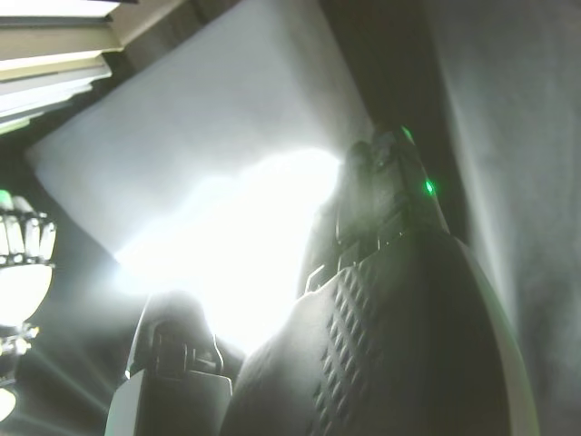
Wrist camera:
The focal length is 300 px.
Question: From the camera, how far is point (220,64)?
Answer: Its depth is about 316 mm.

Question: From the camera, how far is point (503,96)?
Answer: Its depth is about 207 mm.

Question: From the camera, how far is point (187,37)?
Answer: Its depth is about 313 mm.

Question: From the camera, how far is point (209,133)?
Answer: Its depth is about 361 mm.

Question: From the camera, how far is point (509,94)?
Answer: Its depth is about 201 mm.

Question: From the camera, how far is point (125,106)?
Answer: Its depth is about 371 mm.

